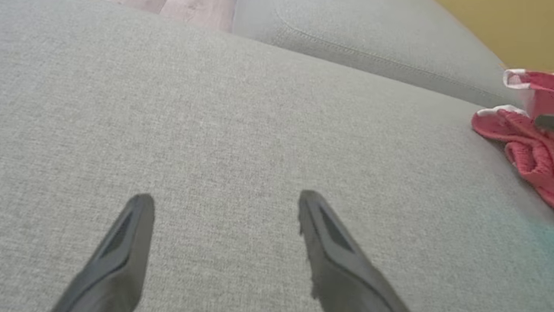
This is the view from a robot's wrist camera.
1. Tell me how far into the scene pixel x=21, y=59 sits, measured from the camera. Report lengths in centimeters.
Close to 25.1 cm.
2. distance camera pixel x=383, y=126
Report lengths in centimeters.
It's about 34.0 cm away.
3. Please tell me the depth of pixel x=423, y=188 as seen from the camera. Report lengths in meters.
The depth is 0.286 m.
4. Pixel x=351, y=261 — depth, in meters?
Roughly 0.081 m.
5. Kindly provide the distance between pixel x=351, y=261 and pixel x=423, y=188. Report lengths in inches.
Looks like 8.8 in.
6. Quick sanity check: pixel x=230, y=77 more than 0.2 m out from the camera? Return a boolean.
true
